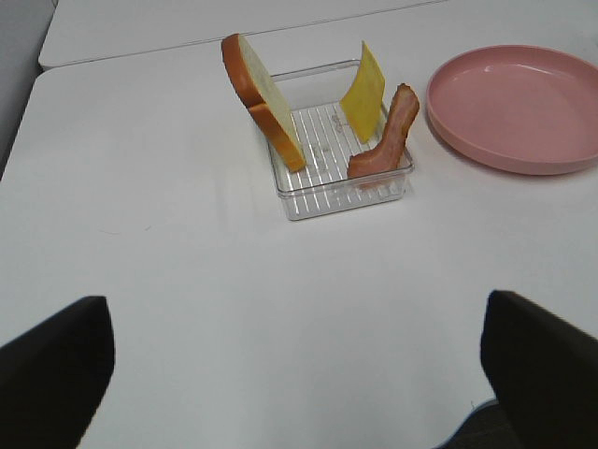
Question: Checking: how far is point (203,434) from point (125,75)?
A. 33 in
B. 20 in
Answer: B

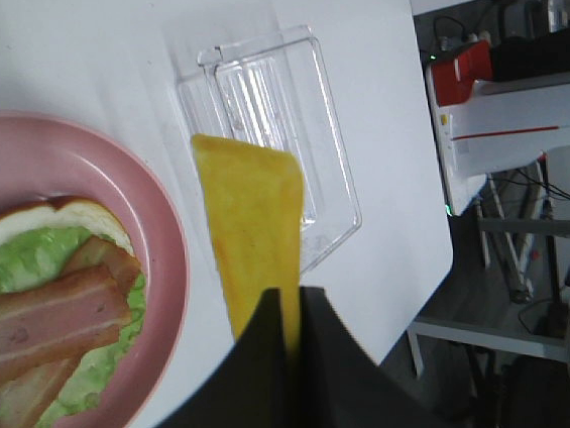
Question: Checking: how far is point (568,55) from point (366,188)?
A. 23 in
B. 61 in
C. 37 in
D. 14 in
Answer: B

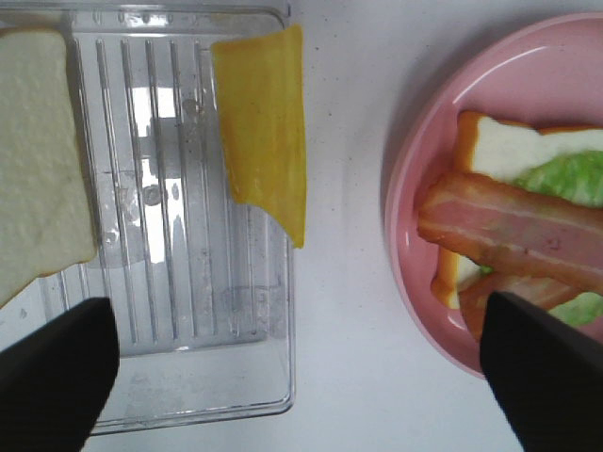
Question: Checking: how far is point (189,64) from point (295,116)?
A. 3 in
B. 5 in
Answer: A

